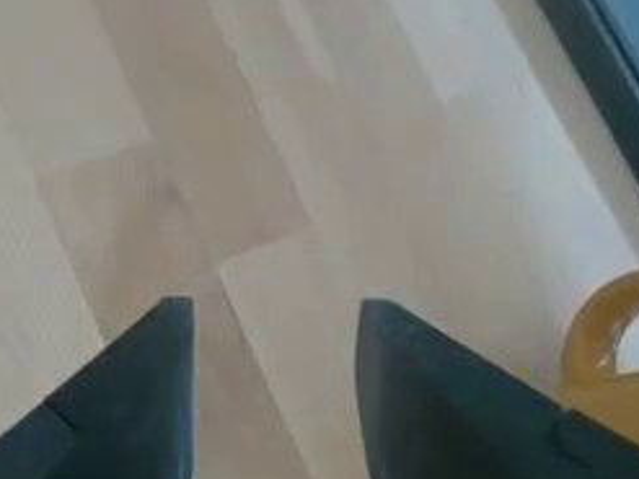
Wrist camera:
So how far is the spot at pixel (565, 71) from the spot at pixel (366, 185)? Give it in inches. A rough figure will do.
6 in
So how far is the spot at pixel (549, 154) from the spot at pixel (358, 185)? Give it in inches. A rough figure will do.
5 in
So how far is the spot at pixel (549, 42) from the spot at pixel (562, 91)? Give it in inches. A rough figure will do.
1 in
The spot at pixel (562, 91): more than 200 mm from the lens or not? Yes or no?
Yes
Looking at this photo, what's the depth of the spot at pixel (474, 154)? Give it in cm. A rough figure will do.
38 cm
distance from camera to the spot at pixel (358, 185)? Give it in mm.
333 mm
